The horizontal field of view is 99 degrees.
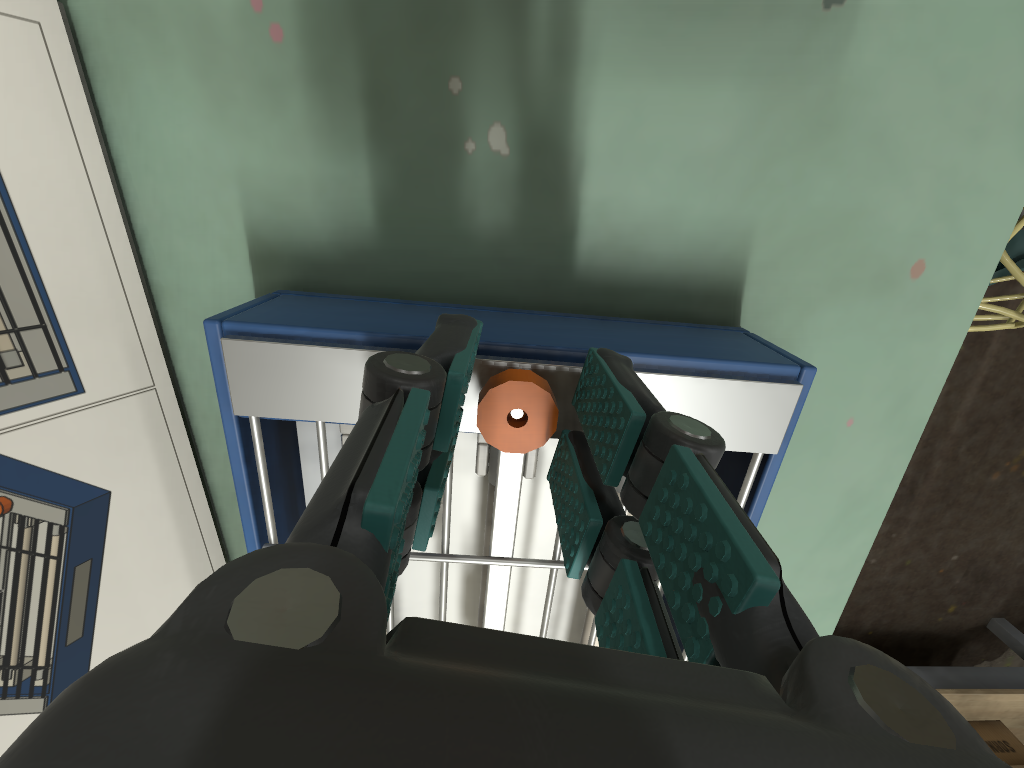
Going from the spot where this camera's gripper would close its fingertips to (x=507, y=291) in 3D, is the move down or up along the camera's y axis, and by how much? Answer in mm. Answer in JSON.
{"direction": "up", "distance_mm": 55}

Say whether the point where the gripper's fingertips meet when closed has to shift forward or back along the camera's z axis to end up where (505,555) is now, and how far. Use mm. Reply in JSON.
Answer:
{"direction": "forward", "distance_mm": 50}

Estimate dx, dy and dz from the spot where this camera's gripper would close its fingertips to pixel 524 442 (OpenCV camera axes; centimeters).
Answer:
(0.2, 0.5, 1.1)

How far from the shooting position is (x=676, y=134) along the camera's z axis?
173mm

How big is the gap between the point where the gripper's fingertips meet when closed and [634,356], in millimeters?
51

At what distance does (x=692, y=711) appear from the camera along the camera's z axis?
1.39 inches

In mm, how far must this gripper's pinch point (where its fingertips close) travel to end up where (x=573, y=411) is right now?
32

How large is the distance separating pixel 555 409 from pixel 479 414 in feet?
0.077

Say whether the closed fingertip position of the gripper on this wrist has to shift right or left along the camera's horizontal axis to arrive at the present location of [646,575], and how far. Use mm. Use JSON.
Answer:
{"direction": "right", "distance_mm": 27}

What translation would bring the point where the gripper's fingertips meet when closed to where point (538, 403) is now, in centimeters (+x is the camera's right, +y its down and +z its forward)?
(0.6, -0.8, 0.6)

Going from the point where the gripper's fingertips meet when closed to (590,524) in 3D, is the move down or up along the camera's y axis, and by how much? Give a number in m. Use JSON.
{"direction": "down", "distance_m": 0.021}

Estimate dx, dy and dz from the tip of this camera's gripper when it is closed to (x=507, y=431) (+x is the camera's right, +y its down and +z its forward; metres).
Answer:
(-0.003, 0.001, 0.010)

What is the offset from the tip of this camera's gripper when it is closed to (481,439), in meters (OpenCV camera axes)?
(-0.014, 0.009, 0.052)

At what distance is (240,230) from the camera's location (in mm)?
185

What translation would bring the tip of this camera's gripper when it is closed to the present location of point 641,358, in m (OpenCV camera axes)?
(0.043, -0.022, 0.022)

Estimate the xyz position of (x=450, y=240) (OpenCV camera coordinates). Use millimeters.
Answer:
(-26, -62, 187)

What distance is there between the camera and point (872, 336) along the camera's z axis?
0.207 m

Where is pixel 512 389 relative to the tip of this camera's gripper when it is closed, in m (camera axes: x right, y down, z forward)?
(-0.002, -0.012, 0.004)

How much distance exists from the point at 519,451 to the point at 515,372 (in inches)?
1.01

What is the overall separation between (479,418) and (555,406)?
0.078 feet
